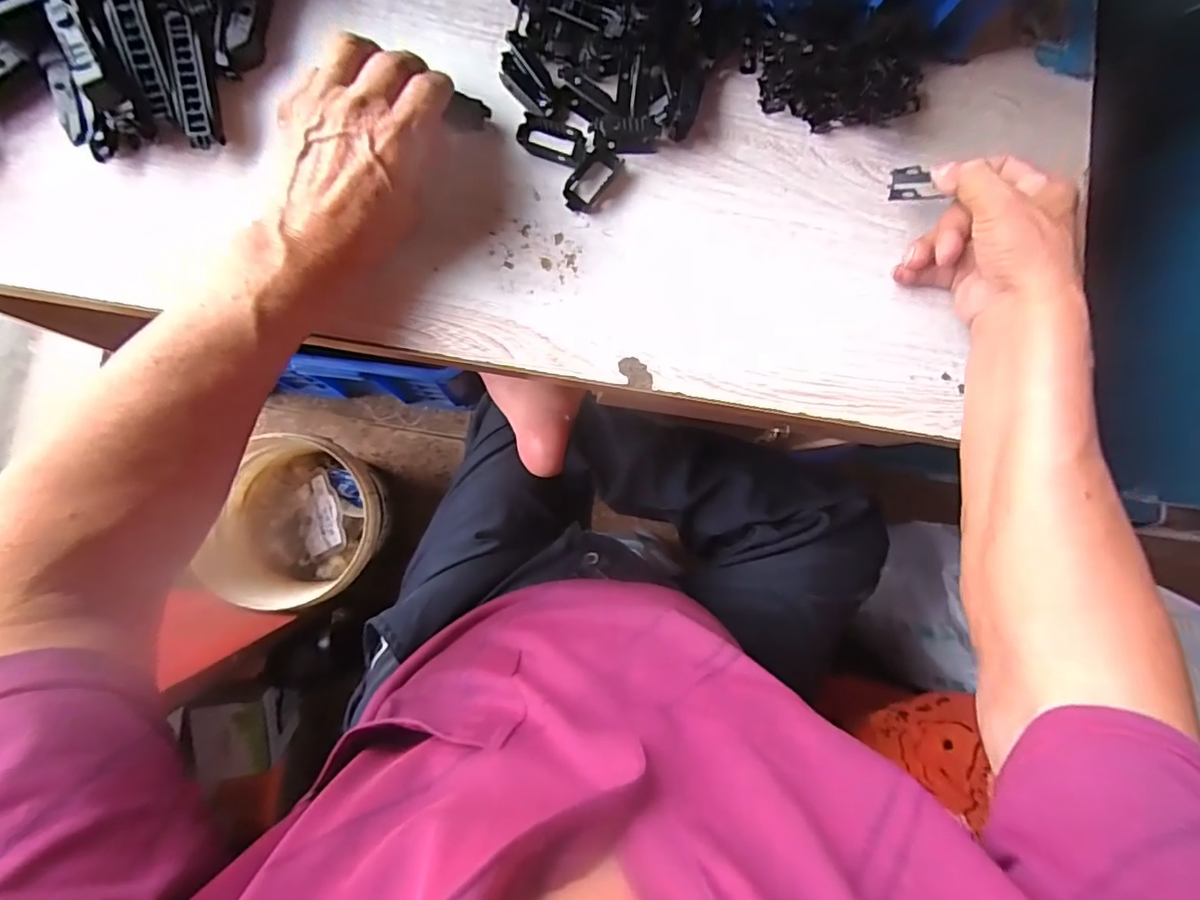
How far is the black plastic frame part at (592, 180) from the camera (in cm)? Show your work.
Edge pixels: (612, 151), (569, 208)
Physical span ≈ 5.0 cm
Span in the image = sqrt((612 - 569)^2 + (208 - 151)^2) = 71 px
Focal length ≈ 550 px
Distance = focal length * physical span / span in the image = 550 * 5.0 / 71 = 38.7 cm
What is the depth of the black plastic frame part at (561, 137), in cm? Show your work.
Edge pixels: (516, 130), (587, 152)
Physical span ≈ 5.1 cm
Span in the image = sqrt((587 - 516)^2 + (152 - 130)^2) = 74 px
Distance = focal length * physical span / span in the image = 550 * 5.1 / 74 = 37.9 cm
